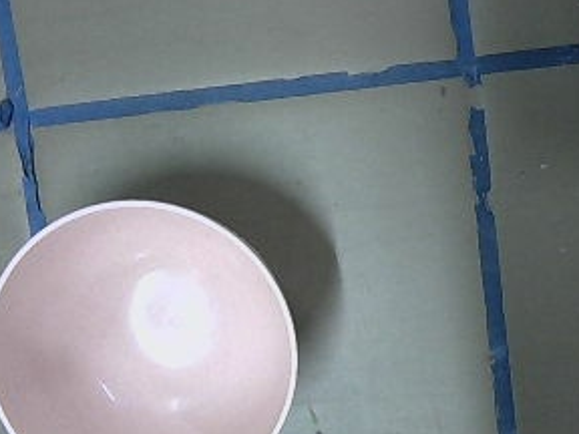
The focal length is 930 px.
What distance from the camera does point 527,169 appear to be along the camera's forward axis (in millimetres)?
482

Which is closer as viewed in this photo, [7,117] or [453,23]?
[453,23]

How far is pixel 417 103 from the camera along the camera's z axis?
1.590 ft

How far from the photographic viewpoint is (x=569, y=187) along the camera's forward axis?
48.0cm

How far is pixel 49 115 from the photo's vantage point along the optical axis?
51.1cm

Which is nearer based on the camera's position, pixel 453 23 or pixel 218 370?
pixel 453 23

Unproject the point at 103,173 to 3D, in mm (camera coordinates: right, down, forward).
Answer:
(-99, -23, 512)

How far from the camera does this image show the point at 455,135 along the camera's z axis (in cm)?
48.4

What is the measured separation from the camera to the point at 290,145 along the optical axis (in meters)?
0.497

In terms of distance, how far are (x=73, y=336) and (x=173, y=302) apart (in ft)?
0.178

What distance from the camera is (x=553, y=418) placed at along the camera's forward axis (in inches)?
19.65

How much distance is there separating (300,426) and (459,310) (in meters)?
0.109

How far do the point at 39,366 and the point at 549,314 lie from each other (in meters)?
0.266

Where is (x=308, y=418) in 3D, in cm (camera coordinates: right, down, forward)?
(1.1, 11.1, 51.7)

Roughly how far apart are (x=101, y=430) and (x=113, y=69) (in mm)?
189

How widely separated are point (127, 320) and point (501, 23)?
9.99 inches

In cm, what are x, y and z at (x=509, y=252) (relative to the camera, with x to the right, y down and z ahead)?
(11.7, 1.9, 48.9)

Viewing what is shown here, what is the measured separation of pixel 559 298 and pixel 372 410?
0.391 feet

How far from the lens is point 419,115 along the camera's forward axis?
485 mm

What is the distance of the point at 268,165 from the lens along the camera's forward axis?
0.500 m
